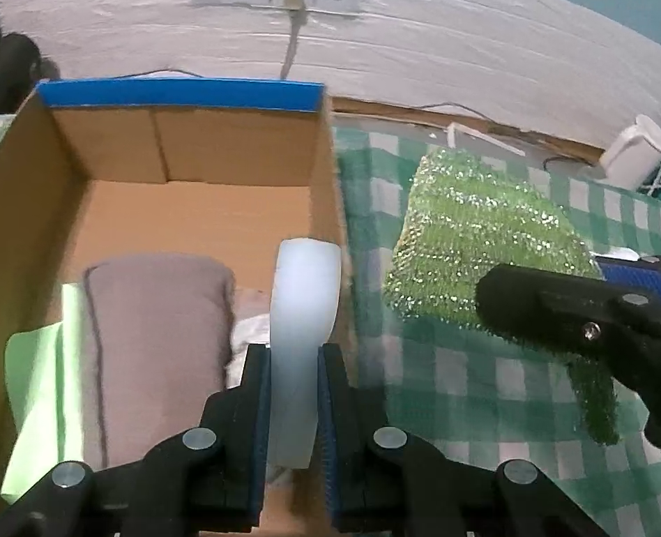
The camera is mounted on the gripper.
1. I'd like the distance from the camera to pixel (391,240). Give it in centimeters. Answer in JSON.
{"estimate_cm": 33.7}
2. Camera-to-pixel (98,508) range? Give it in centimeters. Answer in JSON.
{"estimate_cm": 6.2}
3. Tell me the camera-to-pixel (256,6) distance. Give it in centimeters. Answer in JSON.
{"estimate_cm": 73.2}
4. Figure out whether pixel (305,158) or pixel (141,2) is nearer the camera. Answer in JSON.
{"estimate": "pixel (305,158)"}
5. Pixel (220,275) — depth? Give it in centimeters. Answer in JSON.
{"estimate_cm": 30.4}
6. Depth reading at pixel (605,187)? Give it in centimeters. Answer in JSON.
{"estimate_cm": 43.3}
